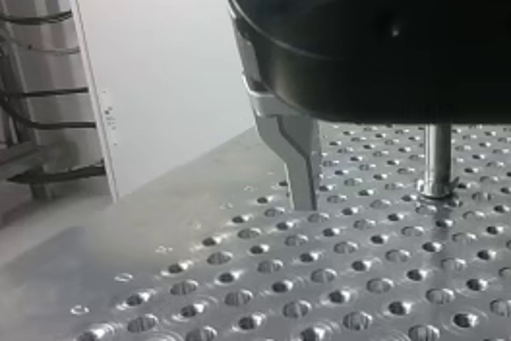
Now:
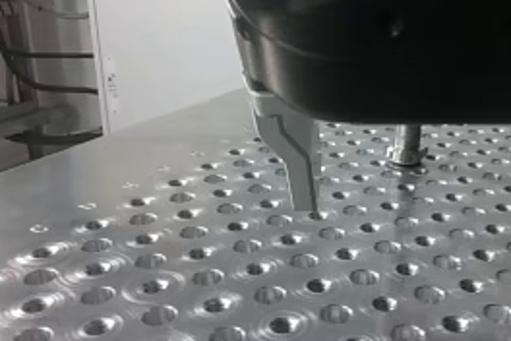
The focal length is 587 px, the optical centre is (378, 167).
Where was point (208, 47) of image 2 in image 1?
[202, 72]
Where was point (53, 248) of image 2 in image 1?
[98, 332]
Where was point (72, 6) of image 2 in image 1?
[62, 42]
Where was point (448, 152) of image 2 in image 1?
[477, 177]
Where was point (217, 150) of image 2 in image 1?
[245, 198]
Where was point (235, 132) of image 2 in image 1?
[259, 177]
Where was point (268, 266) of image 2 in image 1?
[321, 330]
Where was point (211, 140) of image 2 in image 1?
[237, 187]
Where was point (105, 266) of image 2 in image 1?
out of view
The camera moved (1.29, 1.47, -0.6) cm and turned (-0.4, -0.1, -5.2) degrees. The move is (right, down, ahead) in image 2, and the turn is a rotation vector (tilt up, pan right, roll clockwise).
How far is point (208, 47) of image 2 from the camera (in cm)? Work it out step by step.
In image 1: (202, 72)
Lens distortion: small
Without the rotation = (202, 72) rotated by (0.4, 0.1, 5.2) degrees = (212, 52)
Disparity in y = 52 - 47 = 5 px, too small to triangulate
Estimated depth: about 139.2 cm
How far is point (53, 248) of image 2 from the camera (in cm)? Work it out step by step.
In image 1: (98, 332)
Lens distortion: small
Without the rotation = (98, 332) rotated by (0.4, 0.1, 5.2) degrees = (86, 302)
Disparity in y = 302 - 248 = 54 px
Pixels from centre = 302 - 167 = 135 px
Depth = (focal length * move down - pixels from centre * move ahead) / disparity = (587 * 1.47 - 135 * (-0.6)) / 54 = (862.89 - (-81)) / 54 = 943.89 / 54 = 17.5 cm
